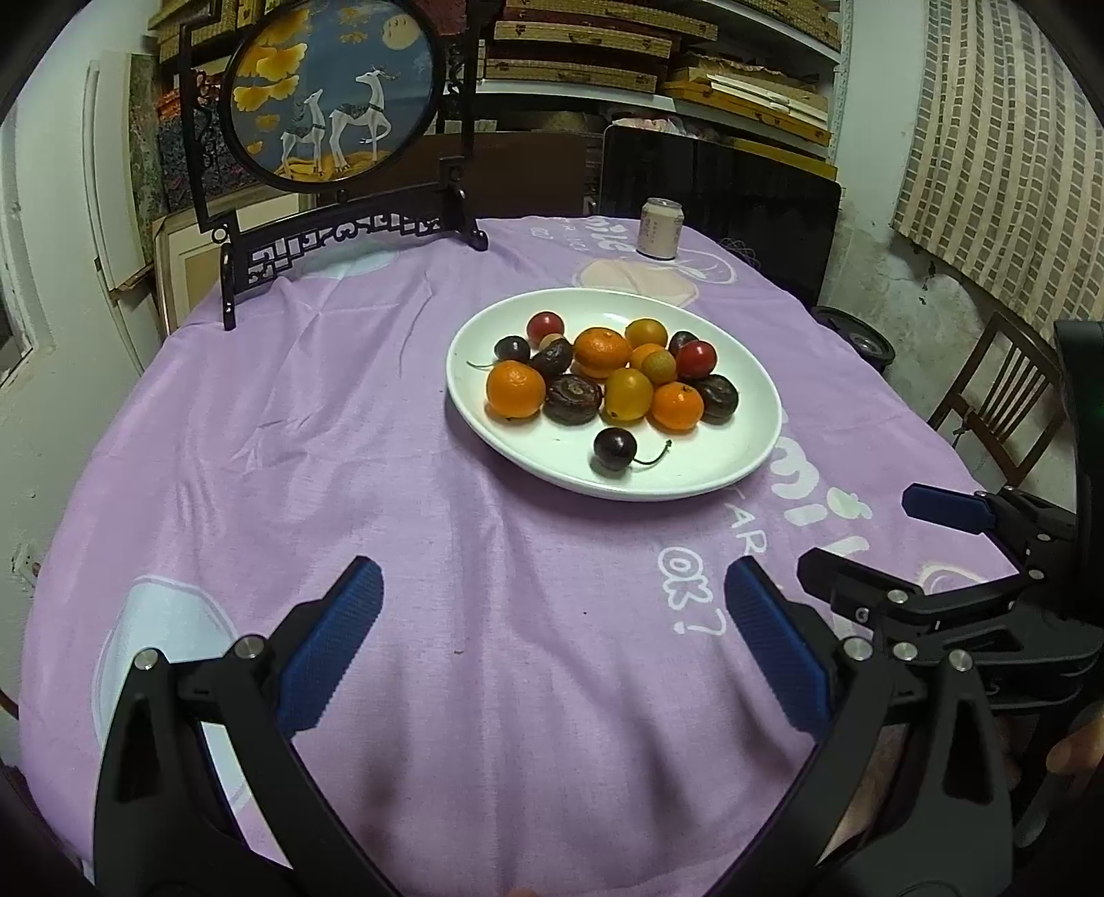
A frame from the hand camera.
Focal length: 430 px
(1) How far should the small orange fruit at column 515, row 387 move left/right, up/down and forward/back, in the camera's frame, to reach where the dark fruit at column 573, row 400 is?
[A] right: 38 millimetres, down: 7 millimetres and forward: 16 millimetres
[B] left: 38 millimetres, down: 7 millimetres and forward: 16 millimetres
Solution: A
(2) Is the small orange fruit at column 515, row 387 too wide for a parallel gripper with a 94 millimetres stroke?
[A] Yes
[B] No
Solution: B
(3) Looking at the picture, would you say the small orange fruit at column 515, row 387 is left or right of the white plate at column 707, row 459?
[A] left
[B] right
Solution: A
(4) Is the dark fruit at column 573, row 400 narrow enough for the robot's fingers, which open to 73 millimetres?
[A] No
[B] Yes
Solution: B
